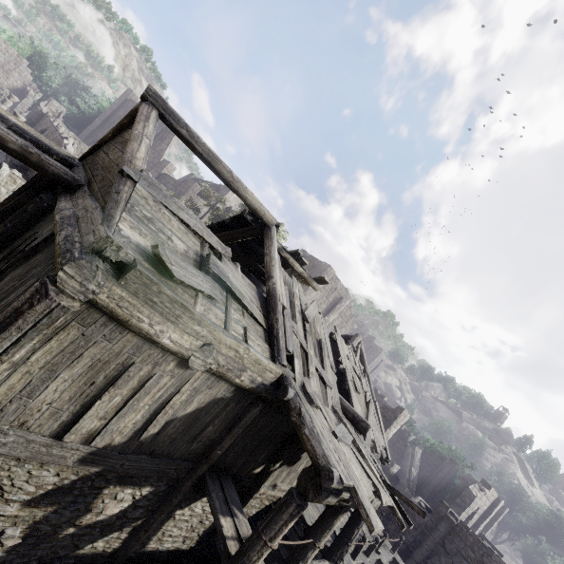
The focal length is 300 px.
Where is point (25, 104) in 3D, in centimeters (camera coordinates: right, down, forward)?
(-2806, -1926, 3290)

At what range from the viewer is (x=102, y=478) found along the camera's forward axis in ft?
17.8

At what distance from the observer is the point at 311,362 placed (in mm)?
8819

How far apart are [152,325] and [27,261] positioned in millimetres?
2482

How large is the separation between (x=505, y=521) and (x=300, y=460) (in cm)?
7029

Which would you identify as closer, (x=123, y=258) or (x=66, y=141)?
(x=123, y=258)

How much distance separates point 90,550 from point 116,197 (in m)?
7.13

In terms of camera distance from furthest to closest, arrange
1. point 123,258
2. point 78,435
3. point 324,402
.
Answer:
point 324,402 → point 78,435 → point 123,258

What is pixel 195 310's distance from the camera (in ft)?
17.6

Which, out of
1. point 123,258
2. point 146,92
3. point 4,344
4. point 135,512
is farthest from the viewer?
point 146,92

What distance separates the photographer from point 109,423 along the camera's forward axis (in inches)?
198

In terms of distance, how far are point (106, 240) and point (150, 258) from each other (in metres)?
0.80

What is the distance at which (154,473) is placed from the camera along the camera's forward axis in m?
6.10

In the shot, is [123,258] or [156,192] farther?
[156,192]

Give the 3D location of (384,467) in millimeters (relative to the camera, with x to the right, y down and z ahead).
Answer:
(7893, 14465, 23472)

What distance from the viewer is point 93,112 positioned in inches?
1947

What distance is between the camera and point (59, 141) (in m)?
19.7

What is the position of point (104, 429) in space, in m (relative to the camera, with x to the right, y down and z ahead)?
(-3.02, 2.51, 5.02)

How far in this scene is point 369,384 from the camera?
1503cm

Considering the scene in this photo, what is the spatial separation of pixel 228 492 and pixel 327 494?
258 cm

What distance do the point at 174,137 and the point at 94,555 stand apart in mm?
40129

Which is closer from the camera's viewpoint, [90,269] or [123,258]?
[90,269]

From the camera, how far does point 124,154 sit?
594 centimetres
